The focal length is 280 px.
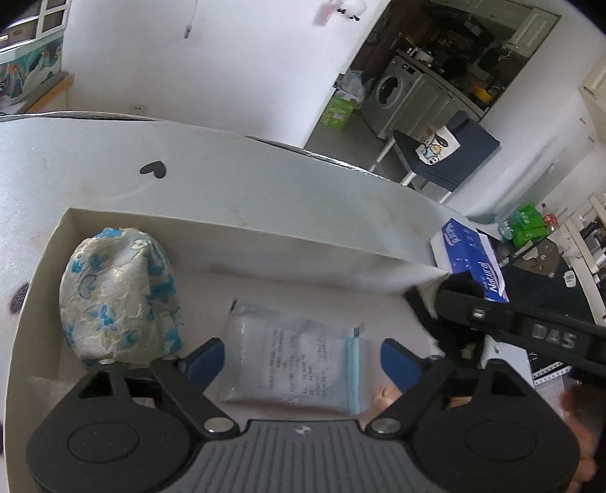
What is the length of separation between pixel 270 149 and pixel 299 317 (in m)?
0.223

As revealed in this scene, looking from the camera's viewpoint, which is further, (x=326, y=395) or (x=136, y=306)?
(x=326, y=395)

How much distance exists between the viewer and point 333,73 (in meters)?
0.890

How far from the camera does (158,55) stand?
70.9 centimetres

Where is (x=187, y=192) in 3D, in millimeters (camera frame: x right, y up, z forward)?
(-107, 80, 242)

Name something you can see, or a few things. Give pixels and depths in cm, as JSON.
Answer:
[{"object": "white box", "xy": [235, 232], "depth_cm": 17.8}, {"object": "plastic pouch", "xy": [292, 370], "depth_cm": 19.0}]

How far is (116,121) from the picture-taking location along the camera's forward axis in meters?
0.253

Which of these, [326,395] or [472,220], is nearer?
[326,395]

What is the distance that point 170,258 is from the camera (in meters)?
0.185

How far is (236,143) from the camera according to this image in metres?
0.308

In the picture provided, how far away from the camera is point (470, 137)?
116.9 centimetres

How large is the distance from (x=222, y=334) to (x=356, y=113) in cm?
319.0

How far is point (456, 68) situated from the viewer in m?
1.885

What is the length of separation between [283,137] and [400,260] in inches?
44.32

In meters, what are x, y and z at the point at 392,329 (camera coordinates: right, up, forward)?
(0.084, -0.048, 0.248)

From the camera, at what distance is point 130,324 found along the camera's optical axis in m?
0.121

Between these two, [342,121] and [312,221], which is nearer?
[312,221]

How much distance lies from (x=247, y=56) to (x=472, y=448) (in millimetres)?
1162
